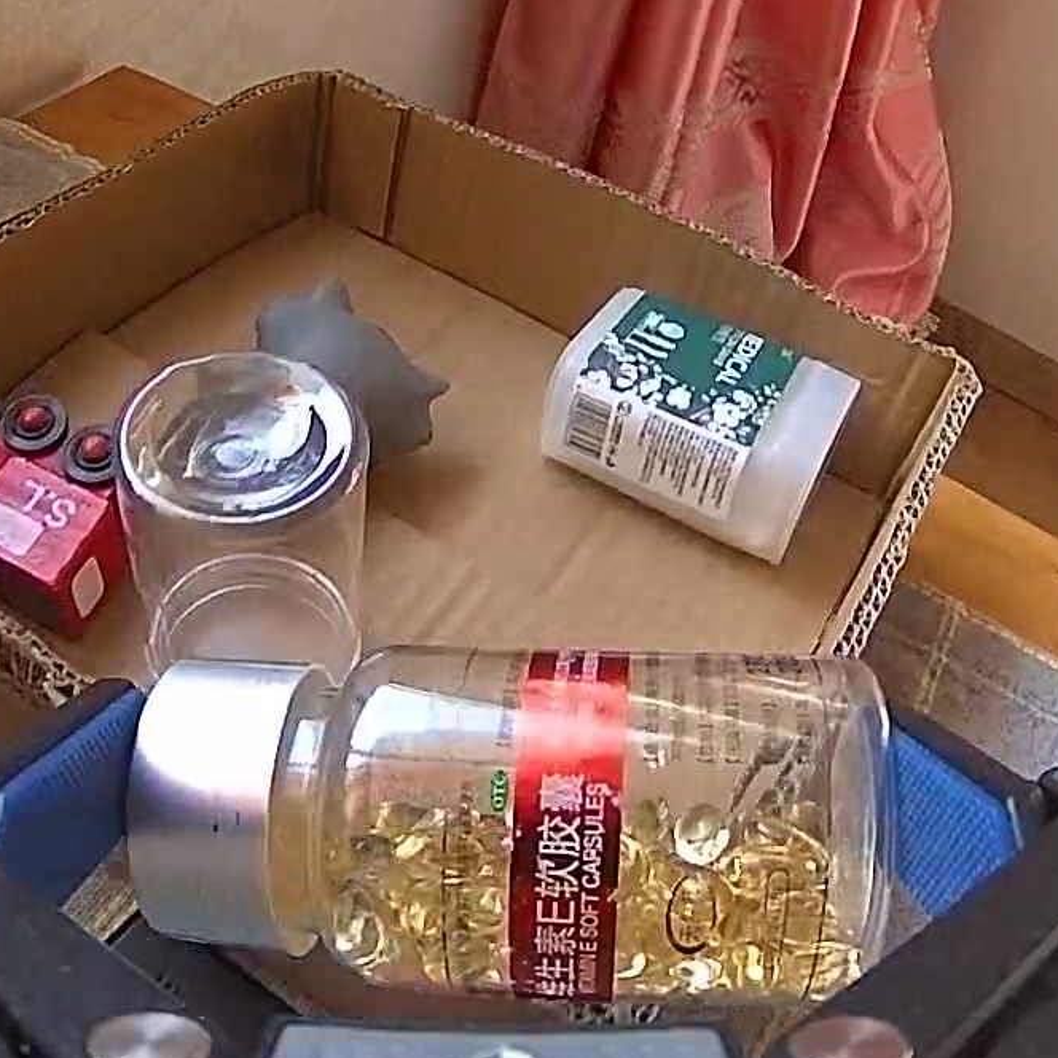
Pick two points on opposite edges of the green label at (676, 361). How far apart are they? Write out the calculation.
Physical size: about 5.4 cm
Opposite edges: (609, 334), (777, 402)
Apparent size = sqrt((777 - 609)^2 + (402 - 334)^2) = 181 px
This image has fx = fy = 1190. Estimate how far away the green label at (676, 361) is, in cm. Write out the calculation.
Distance from the camera = focal length * physical size / apparent size = 1190 * 5.4 / 181 = 35.5 cm
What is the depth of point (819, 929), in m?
0.11
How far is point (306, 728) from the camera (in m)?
0.12
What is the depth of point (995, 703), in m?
0.35
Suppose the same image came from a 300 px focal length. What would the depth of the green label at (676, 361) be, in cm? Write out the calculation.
Distance from the camera = focal length * physical size / apparent size = 300 * 5.4 / 181 = 9.0 cm
